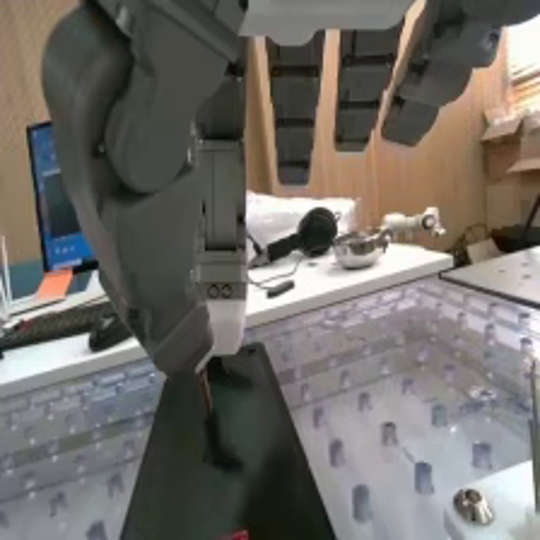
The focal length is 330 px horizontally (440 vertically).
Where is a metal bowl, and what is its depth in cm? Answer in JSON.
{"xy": [362, 249], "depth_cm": 68.0}
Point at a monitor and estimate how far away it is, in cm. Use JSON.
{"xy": [63, 244], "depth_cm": 88.8}
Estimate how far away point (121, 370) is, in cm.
26.8
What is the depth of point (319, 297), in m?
0.596
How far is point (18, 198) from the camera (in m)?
2.374
